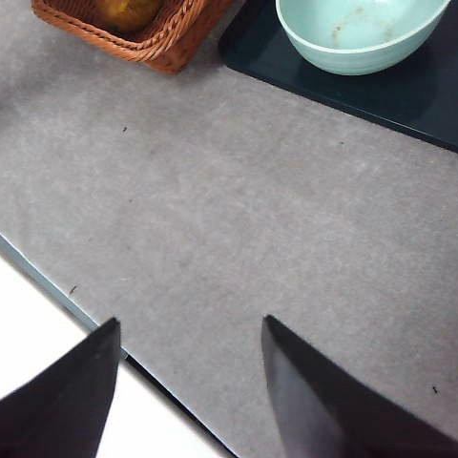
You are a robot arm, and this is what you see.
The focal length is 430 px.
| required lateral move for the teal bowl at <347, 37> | Right. |
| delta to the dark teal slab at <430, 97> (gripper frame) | Right by 6.9 inches, then up by 1.8 inches, then forward by 8.8 inches. |
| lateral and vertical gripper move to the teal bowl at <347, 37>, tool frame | Right by 5.1 inches, then up by 3.5 inches. |
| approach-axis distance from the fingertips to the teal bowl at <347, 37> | 11.2 inches. |
